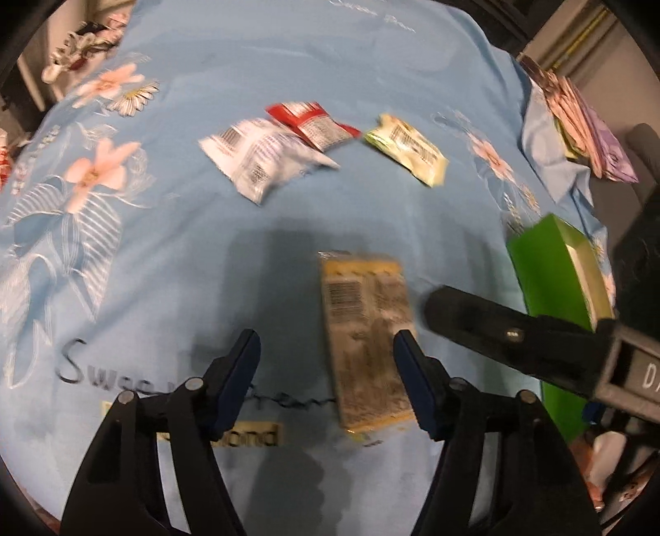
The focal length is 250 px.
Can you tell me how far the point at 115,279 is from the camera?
111 millimetres

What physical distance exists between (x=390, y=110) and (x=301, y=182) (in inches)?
7.72

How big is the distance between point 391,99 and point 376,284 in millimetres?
295

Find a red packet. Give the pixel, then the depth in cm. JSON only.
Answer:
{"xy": [314, 124], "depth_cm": 18.2}

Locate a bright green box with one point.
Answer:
(549, 268)

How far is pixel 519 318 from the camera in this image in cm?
6.5

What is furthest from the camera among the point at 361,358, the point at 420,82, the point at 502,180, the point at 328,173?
the point at 420,82

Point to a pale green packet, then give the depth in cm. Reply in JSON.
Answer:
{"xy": [408, 149], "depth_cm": 21.2}

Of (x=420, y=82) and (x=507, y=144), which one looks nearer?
(x=420, y=82)

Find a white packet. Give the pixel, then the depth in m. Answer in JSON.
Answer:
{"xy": [264, 157], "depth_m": 0.149}

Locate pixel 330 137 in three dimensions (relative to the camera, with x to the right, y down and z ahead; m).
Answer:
(0.000, -0.110, 0.189)

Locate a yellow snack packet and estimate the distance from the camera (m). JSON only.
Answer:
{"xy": [363, 330], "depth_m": 0.136}

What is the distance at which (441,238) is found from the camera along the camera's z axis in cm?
20.6

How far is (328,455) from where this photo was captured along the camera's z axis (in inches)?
4.34

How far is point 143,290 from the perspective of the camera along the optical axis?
117 millimetres

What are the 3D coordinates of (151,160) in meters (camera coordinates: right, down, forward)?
(-0.140, -0.085, 0.147)

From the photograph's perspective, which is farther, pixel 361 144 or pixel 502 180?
pixel 502 180

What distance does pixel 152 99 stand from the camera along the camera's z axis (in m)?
0.164

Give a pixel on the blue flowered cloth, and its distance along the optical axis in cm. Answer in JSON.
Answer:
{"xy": [165, 248], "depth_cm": 13.1}

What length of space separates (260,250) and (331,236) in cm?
5.0

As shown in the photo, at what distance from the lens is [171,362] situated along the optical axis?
10.9cm

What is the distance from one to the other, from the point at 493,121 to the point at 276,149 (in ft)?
1.922

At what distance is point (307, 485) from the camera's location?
9.9cm
